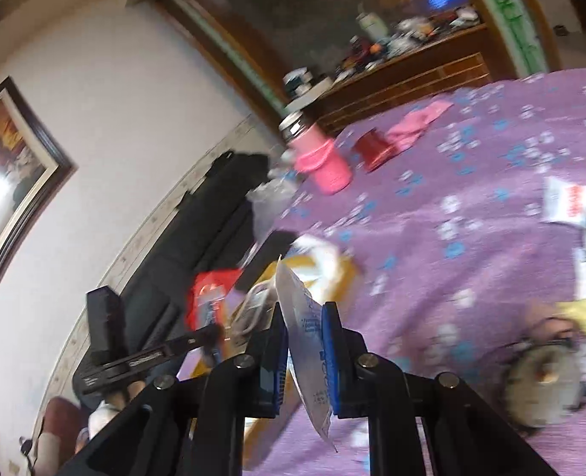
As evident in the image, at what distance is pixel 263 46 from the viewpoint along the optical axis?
132.3cm

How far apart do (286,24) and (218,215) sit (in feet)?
3.960

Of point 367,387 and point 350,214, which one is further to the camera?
point 350,214

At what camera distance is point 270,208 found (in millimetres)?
1125

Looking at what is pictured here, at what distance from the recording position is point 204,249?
1.306m

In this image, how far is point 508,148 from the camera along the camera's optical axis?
0.286 metres

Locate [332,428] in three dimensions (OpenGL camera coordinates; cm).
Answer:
(3.6, -18.7, -20.7)

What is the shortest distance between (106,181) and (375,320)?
1.589 meters

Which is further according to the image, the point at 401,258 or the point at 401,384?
the point at 401,258

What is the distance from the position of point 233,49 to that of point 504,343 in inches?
69.33

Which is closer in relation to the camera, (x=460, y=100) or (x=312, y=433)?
(x=312, y=433)

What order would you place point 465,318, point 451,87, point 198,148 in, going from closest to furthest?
point 465,318 → point 451,87 → point 198,148

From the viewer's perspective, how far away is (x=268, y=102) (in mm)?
1645

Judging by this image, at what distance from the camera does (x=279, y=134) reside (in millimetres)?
1722

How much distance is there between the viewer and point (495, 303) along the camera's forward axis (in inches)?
7.34

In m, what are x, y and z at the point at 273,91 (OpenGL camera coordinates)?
(-0.126, 0.892, -1.417)

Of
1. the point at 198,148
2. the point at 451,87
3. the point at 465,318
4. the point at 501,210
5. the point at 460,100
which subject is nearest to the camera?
the point at 465,318

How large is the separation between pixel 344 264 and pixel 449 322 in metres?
0.146

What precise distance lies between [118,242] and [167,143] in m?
0.687

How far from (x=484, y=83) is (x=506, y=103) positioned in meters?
0.694

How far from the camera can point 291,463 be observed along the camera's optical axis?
19.5 cm

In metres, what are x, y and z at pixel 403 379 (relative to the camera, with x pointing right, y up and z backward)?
(0.035, -0.045, -0.070)

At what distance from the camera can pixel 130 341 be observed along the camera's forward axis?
3.397ft
